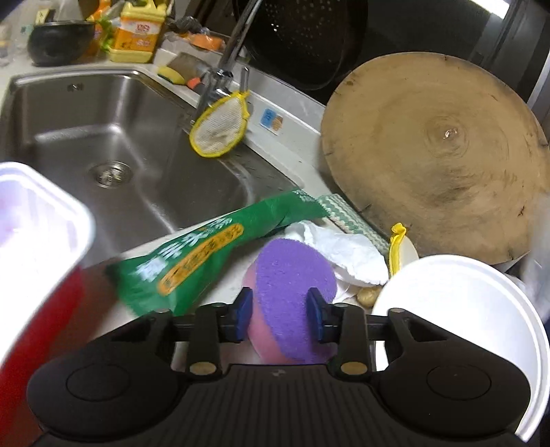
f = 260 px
1. I wonder if the purple-and-pink sponge at x=292, y=299 is further away from the camera than the point at x=151, y=206. Return a boolean.
false
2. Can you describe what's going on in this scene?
A black gripper at the bottom of the view is at a cluttered kitchen counter, with a purple and pink sponge-like object between its jaws. A green packet with yellow lettering lies just behind it, and a metal sink is at the upper left. A round wooden board leans against the wall on the right, with white curved items in the foreground on both sides.
3. Which one is more distant from the lens: the point at x=91, y=327 or the point at x=359, y=324? Answer in a sentence.
The more distant is the point at x=91, y=327.
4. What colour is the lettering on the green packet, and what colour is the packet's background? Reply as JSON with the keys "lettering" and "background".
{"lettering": "yellow", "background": "green"}
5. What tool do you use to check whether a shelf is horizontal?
A spirit level
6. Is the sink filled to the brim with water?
No, the sink isn't full of water; its drain is in plain view.
7. How much distance separates the camera from the point at x=328, y=132 in mm? Answer in a sentence.
The depth is 384 millimeters.
